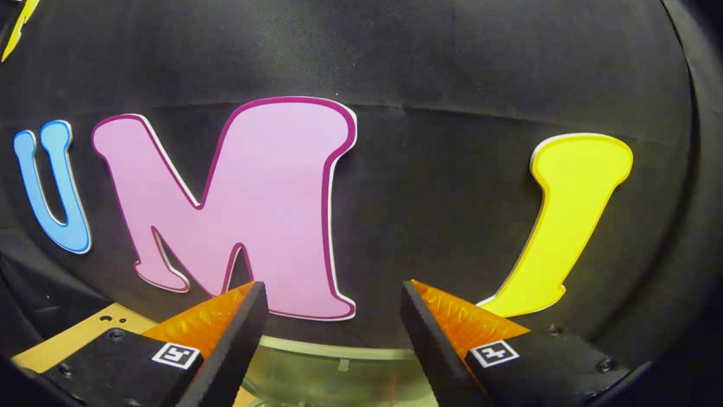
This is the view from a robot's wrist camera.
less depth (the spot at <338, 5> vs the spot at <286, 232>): The spot at <338, 5>
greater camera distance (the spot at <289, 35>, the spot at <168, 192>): The spot at <168, 192>
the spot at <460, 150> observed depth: 22.6cm
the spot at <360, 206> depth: 25.5cm
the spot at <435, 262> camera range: 28.1cm
